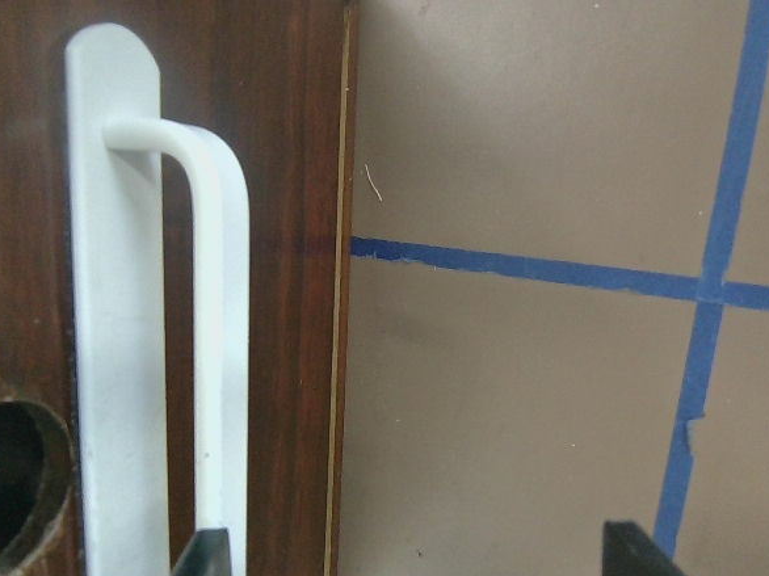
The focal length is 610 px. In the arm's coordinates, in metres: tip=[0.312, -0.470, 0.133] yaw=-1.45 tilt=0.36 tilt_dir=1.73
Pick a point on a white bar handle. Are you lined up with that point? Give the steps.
White bar handle: pixel (130, 328)
Where the gripper would land: (496, 408)
Gap right in the image ≈ -0.068 m
Gap up in the image ≈ 0.058 m
Image right, in the arm's axes = (cos(yaw), sin(yaw)) = (cos(-1.45), sin(-1.45)) = (0.121, -0.993)
Image up, in the arm's axes = (-sin(yaw), cos(yaw)) = (0.993, 0.121)
Move = gap right × image right + gap up × image up = -0.068 × (0.121, -0.993) + 0.058 × (0.993, 0.121) = (0.049, 0.075) m
New position = tip + move = (0.312, -0.470) + (0.049, 0.075) = (0.361, -0.395) m
Length of the move = √(0.049² + 0.075²) = 0.090 m
Lined up (within 0.02 m)? 0.090 ≥ 0.02, so no
